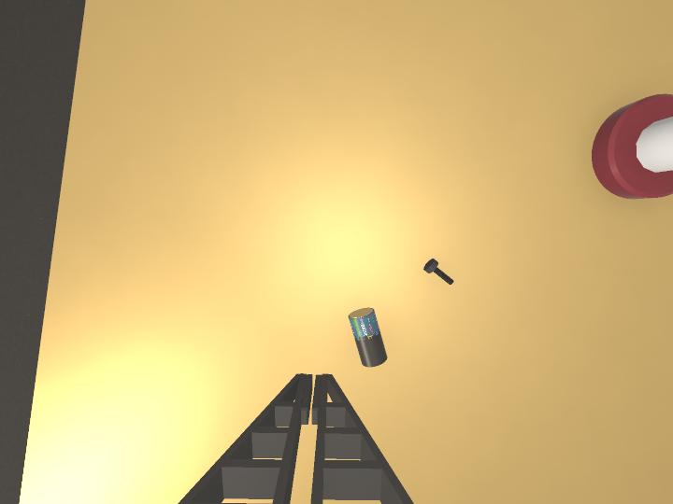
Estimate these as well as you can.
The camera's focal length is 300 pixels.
Could you estimate how far the battery at (367,337) is from the camera? I need it in cm. Round it.
Around 28 cm
the depth at the bolt at (438,272)? I need it in cm. Round it.
Around 29 cm
Does pixel (176,4) or pixel (221,436) sit farther from the camera?
Pixel (221,436)
Report the depth value at pixel (106,268). I need it in cm. Round it.
Around 30 cm
Pixel (478,33) — depth? I need it in cm. Round it.
Around 27 cm
In this picture, how far from the camera is pixel (342,33)? I need it in cm. Round it.
Around 27 cm
What's the range from the camera to pixel (422,83)? I need it in cm. Round it.
Around 28 cm
What's the straight distance from the battery at (367,337) over to pixel (106,268)? I need it in cm. Round it.
Around 27 cm
